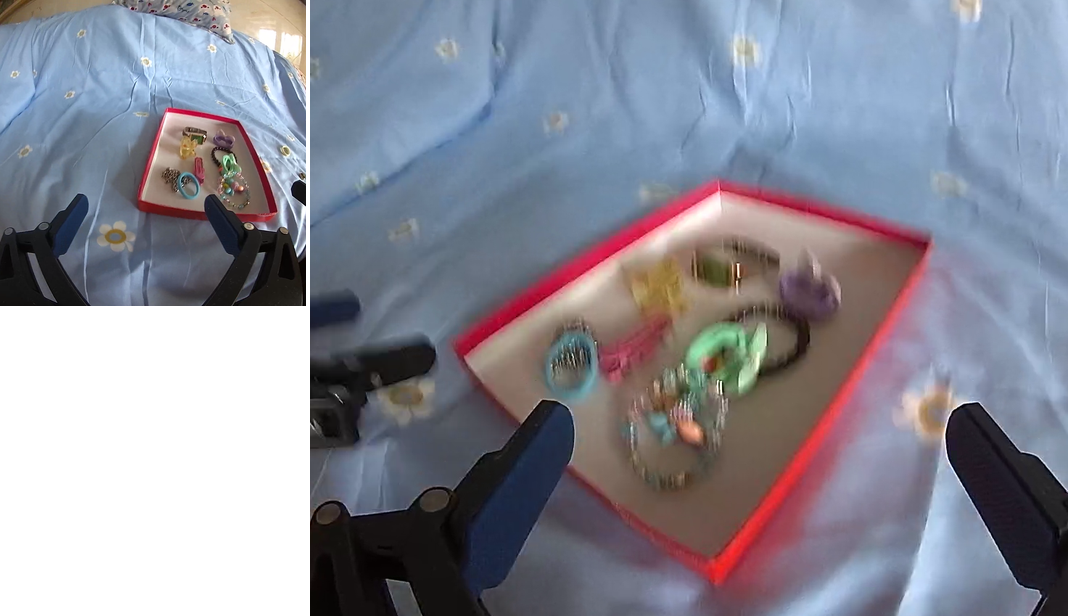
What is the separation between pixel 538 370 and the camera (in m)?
0.274

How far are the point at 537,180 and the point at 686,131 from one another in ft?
0.687

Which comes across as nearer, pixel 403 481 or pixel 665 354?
pixel 403 481

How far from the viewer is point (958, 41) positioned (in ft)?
1.401

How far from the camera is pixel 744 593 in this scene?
0.151 metres

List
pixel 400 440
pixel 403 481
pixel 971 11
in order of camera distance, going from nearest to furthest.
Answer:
pixel 403 481 < pixel 400 440 < pixel 971 11

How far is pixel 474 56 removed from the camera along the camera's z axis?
0.724 m

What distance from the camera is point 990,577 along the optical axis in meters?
0.132

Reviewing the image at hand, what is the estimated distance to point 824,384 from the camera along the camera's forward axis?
0.240 m

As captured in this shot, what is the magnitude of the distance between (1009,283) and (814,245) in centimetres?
16.5

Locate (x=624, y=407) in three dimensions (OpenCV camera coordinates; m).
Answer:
(-0.036, 0.056, 0.244)

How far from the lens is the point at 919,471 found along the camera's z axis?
18.6cm

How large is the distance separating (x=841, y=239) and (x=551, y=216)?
0.268 meters

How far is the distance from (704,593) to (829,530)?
0.196ft

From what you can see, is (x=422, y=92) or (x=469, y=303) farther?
(x=422, y=92)

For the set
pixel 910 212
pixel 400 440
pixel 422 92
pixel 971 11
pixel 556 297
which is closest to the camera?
pixel 400 440

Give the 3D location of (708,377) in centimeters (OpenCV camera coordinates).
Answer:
(1.0, 3.7, 23.4)

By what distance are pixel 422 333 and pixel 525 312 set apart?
97 mm

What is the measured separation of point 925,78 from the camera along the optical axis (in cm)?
45.8

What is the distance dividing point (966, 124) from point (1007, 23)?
0.572 ft

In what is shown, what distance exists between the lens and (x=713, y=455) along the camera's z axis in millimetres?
205

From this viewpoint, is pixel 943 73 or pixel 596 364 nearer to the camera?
pixel 596 364

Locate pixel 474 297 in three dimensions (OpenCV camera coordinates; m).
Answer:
(-0.173, -0.006, 0.328)
